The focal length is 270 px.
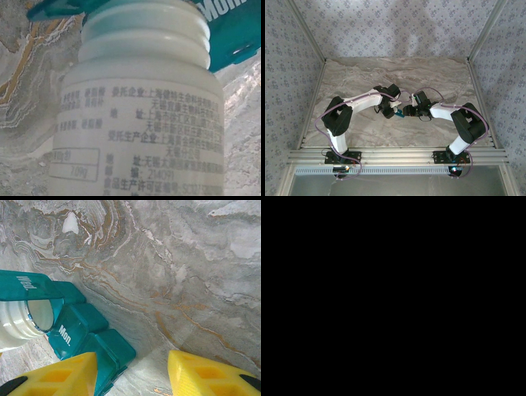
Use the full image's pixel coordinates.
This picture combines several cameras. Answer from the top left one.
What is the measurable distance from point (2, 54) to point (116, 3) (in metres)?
0.072

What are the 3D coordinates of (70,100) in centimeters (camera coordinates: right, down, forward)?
(-1.4, 0.1, 6.3)

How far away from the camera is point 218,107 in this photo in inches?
2.59

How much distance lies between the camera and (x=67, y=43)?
114mm

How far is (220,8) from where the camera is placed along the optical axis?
0.087 meters

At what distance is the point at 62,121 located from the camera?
0.064 meters

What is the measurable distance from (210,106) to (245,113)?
69 millimetres

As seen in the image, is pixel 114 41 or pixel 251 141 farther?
pixel 251 141

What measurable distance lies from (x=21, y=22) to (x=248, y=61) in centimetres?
9.6

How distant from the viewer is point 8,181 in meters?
0.137

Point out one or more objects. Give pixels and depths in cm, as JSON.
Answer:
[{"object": "bottle", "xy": [137, 129], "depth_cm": 5.5}]

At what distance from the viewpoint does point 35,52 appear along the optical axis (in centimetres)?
11.5

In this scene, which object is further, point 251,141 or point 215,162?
point 251,141

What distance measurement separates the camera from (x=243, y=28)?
8.9 cm

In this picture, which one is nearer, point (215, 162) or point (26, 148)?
point (215, 162)

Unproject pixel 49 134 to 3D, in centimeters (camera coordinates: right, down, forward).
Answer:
(-3.9, 1.8, 12.8)

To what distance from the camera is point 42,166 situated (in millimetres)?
133

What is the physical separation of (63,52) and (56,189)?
0.228 ft
